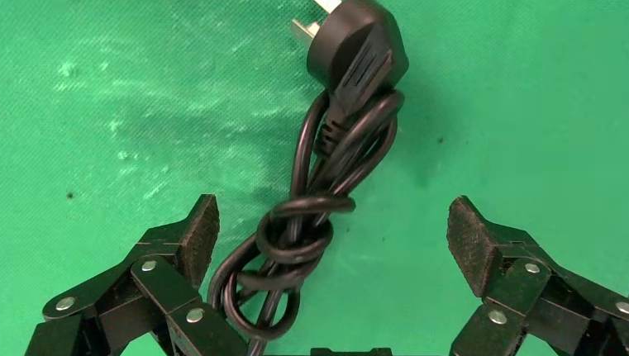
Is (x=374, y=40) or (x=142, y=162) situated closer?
(x=374, y=40)

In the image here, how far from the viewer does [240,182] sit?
0.176m

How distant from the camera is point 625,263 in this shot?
22.1 cm

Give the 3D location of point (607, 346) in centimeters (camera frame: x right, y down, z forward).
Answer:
(7.3, 4.2, 8.8)

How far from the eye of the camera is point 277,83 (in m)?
0.160

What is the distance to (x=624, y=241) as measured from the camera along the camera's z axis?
0.214m

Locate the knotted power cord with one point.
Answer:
[316,208]

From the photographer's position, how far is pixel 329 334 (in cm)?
22.0

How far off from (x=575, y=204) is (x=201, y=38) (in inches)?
8.39

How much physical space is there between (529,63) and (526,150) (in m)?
0.044

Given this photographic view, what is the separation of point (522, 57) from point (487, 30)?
23mm

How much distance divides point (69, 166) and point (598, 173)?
0.270 metres

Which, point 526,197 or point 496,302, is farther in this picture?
point 526,197

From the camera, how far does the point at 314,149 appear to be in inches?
5.98

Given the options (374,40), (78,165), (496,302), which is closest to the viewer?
(496,302)

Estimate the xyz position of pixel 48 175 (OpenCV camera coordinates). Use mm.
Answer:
(-125, -1, 166)

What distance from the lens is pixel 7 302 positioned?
0.190m

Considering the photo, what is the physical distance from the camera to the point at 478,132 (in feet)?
0.589
